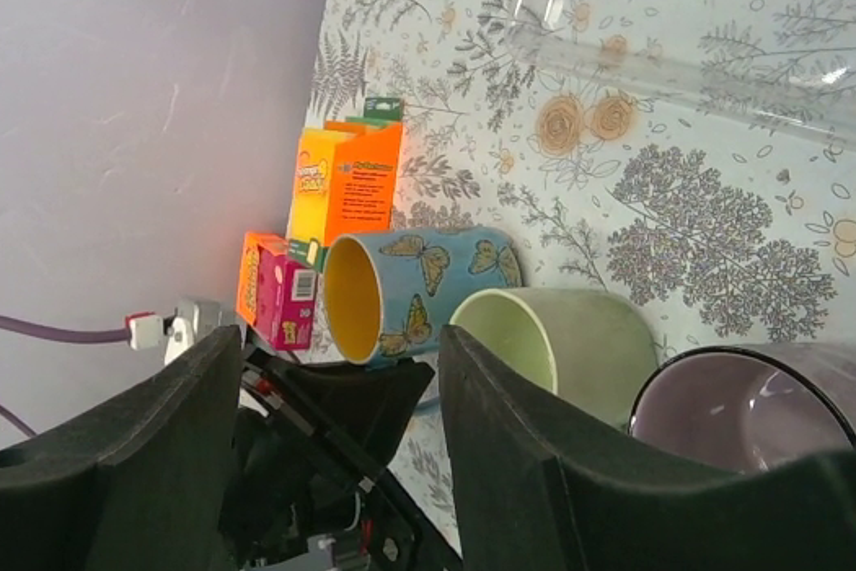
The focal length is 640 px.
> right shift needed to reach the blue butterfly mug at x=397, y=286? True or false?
true
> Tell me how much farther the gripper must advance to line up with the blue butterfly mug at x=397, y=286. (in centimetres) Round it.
Approximately 15cm.
